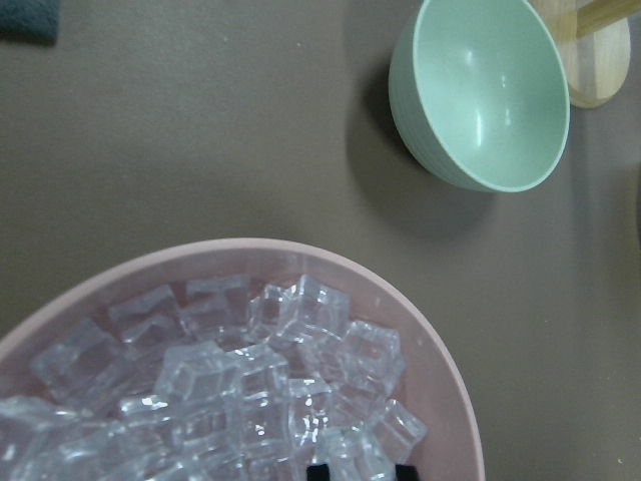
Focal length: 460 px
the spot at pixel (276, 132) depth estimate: 27.1 centimeters.
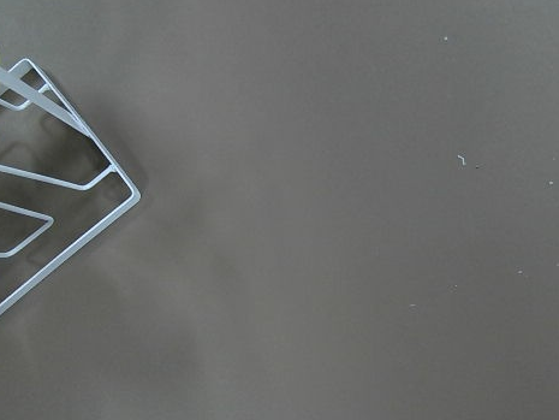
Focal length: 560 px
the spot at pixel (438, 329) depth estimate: 37.6 centimeters.
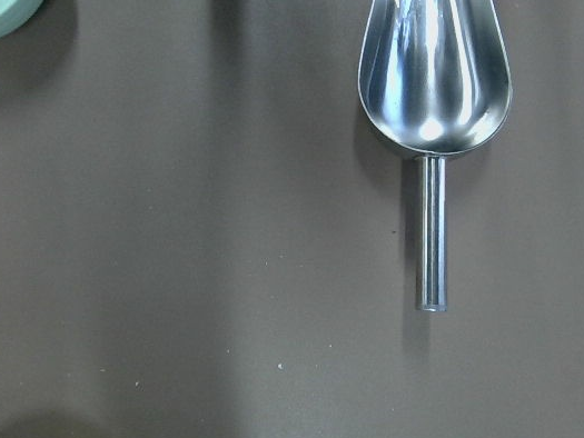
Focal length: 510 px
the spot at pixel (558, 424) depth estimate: 34.8 centimeters.
